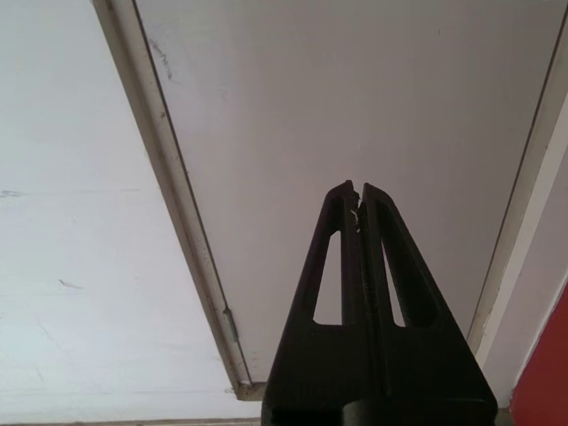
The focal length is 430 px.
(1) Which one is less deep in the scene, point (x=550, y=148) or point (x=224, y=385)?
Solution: Point (x=550, y=148)
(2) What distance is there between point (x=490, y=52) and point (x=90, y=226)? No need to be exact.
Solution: 629 millimetres
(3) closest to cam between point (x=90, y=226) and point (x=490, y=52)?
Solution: Point (x=490, y=52)
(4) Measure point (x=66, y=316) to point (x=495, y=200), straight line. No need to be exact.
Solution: 795 millimetres
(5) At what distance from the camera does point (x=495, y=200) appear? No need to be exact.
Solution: 607 millimetres
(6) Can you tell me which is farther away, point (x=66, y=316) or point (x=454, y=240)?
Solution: Point (x=66, y=316)
